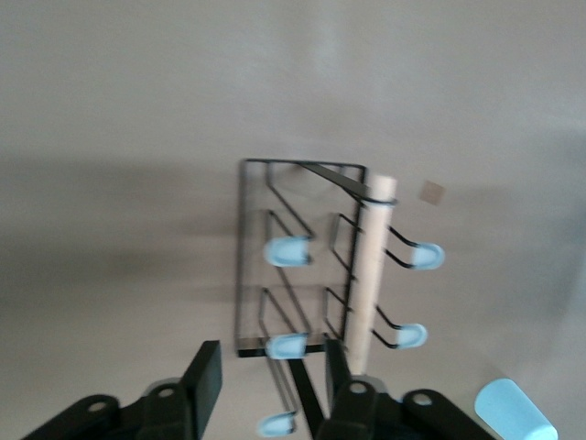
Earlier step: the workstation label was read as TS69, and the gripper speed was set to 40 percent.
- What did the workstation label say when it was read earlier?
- The workstation label said TS69.
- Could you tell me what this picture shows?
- A black gripper reaches toward a black wire rack with light blue tips and a pale rod, with a light blue cup lying nearby on a pale surface.
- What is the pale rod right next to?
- the black wire rack
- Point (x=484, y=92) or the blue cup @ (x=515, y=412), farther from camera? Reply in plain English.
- I'd go with the blue cup @ (x=515, y=412).
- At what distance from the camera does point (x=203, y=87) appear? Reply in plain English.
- It's 0.332 m away.
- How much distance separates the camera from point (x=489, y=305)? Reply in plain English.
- About 0.493 m.
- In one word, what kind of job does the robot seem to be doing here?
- Tidying
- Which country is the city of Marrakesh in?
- Morocco
